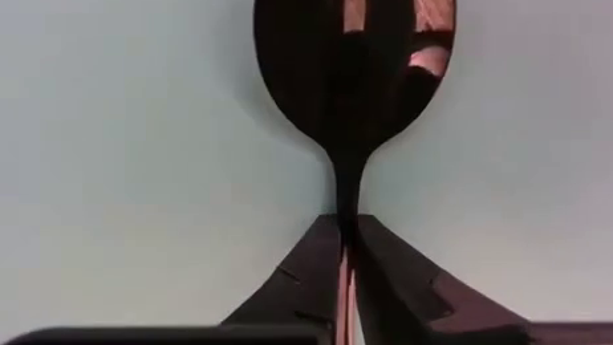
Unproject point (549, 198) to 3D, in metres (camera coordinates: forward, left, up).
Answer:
(0.097, -0.055, -0.006)

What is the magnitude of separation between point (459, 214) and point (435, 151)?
1.7 centimetres

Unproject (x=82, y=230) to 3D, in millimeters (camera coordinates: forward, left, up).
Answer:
(105, 54, -14)

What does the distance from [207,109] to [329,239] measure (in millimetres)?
38

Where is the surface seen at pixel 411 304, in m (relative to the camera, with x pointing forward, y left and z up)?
(0.065, -0.016, -0.020)

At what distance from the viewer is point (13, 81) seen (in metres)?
0.094

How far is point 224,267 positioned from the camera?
10.7cm

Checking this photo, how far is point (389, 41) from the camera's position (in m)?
0.088

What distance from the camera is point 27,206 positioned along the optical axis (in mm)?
104

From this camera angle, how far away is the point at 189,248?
10.6cm

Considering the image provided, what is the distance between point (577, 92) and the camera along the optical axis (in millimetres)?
89

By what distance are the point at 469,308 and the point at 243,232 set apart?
0.056m

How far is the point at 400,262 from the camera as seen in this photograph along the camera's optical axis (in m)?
0.079

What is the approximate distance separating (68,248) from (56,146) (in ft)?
0.086

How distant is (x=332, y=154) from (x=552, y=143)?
0.155 feet

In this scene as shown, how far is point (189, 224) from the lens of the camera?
10.4 centimetres

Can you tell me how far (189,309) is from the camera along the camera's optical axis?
112 mm

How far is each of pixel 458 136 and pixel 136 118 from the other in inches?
2.75
